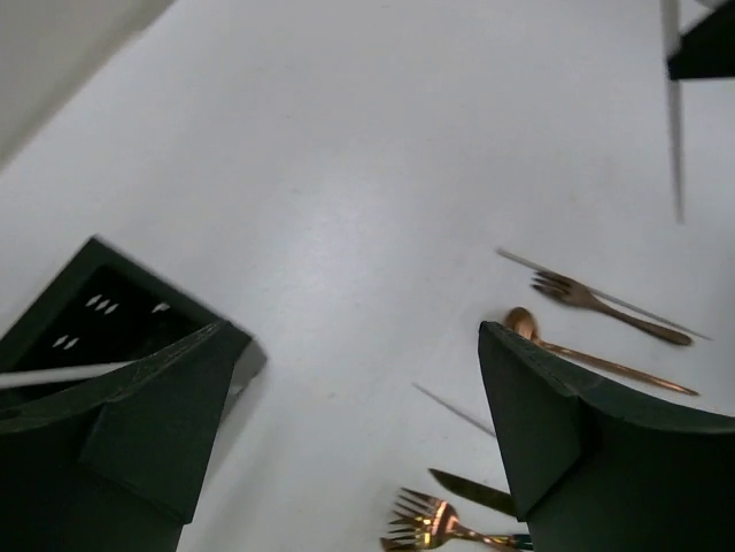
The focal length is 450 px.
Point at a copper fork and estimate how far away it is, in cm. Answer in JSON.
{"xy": [565, 290], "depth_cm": 42.1}
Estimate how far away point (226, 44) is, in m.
0.439
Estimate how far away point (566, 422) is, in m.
0.082
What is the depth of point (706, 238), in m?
0.468
